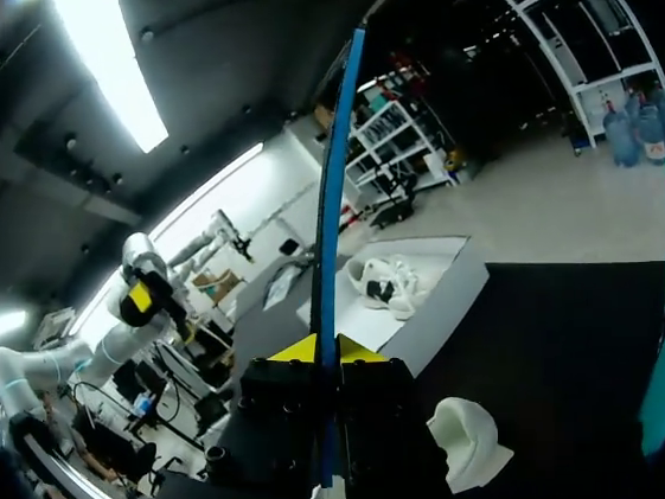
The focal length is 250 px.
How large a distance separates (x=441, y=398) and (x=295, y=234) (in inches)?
157.79

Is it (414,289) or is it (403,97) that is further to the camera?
(403,97)

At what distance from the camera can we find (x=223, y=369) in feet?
6.878

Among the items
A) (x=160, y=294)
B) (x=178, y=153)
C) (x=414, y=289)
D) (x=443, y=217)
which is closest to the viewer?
(x=160, y=294)

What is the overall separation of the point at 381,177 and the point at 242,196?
2603 mm

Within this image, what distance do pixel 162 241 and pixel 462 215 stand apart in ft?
16.086

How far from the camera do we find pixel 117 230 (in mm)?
3619

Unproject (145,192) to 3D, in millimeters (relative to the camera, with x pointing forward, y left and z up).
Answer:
(3822, 3655, 1102)

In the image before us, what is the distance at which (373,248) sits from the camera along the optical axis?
0.689 m

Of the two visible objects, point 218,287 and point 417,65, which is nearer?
point 417,65

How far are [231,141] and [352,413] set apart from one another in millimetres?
5282

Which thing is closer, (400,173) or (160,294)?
(160,294)

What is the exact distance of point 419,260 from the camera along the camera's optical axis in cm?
54.0

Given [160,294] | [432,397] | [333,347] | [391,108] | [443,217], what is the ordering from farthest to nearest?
[391,108] → [443,217] → [160,294] → [432,397] → [333,347]

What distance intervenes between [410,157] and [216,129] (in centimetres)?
374.1

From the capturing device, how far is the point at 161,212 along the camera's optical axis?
401.8cm

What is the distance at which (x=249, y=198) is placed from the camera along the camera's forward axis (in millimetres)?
4547

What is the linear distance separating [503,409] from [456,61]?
4.363 metres

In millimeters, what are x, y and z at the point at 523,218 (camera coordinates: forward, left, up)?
(1569, -1521, 239)

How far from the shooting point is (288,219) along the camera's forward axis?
448.2 centimetres

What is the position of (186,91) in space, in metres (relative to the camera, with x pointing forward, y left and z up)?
(2.619, 2.080, 2.251)

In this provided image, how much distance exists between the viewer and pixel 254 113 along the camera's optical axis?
177.98 inches

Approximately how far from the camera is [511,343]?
0.867 ft
